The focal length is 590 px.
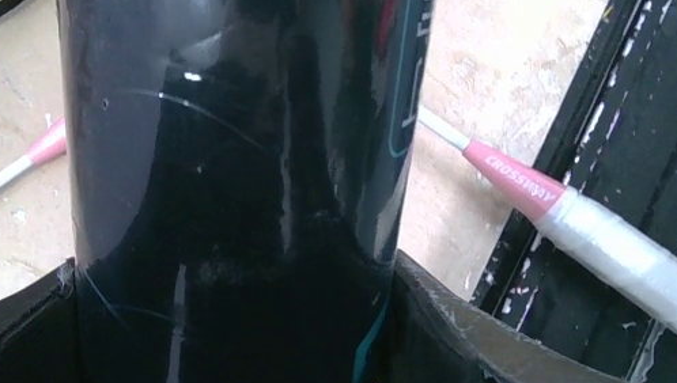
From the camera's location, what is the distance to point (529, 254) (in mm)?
292

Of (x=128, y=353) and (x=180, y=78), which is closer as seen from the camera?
(x=180, y=78)

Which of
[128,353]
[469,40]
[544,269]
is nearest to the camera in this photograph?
[128,353]

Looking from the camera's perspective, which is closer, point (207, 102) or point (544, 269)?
point (207, 102)

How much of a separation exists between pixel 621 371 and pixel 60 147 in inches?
11.70

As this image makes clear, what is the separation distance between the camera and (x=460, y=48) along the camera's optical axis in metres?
0.314

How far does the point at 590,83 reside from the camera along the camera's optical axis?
30.9 centimetres

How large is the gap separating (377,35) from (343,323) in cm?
5.1

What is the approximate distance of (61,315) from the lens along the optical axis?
0.350ft

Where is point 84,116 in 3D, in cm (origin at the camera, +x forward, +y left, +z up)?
(8.7, 3.9, 1.2)

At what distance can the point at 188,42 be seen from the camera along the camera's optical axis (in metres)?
0.076

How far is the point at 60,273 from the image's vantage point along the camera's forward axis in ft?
0.383

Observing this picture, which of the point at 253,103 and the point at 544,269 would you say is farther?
the point at 544,269

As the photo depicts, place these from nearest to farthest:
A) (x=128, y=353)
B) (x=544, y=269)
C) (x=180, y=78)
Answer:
(x=180, y=78)
(x=128, y=353)
(x=544, y=269)

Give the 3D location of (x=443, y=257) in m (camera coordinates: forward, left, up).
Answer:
(0.295, -0.051, -0.032)

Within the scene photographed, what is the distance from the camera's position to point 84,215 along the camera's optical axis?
0.095m

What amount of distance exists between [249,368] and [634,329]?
23.7cm

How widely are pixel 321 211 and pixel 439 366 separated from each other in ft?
0.114

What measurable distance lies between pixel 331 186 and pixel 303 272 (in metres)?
0.015

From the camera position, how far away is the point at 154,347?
0.321ft

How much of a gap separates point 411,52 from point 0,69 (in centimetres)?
30.6

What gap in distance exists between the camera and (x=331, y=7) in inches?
3.09

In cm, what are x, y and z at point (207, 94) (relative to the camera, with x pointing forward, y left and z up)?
(7.9, 1.8, 1.4)
